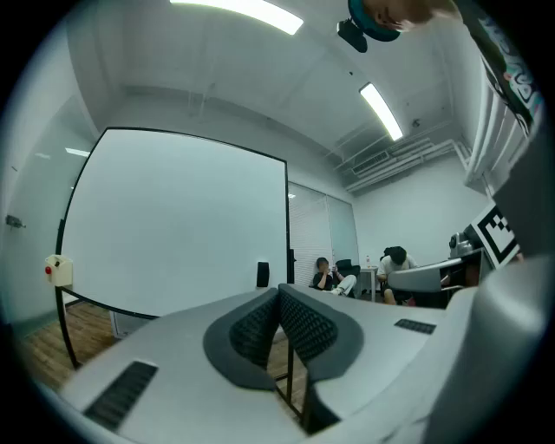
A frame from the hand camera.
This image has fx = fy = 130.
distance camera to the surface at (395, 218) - 2554 millimetres
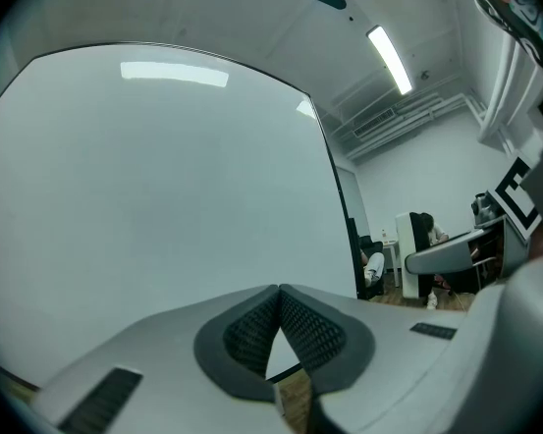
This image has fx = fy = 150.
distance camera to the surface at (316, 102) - 2245 millimetres
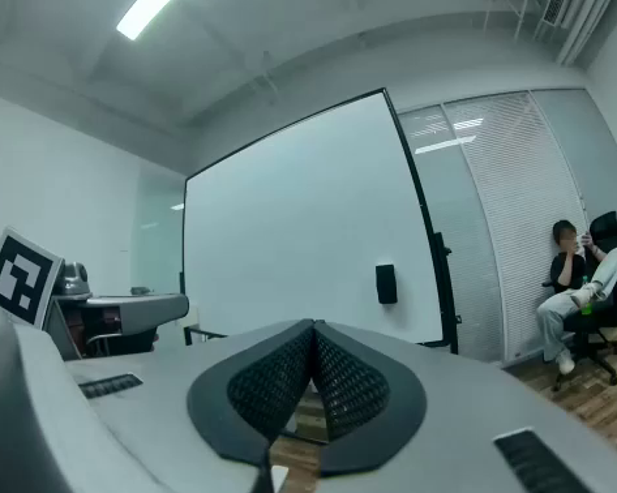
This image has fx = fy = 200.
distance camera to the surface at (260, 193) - 785 millimetres
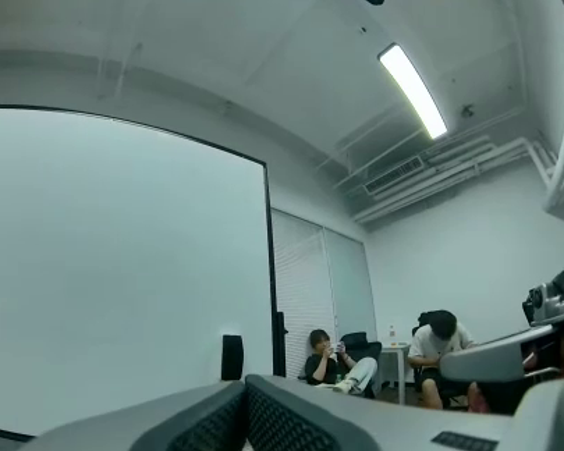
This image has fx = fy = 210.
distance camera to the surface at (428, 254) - 3088 millimetres
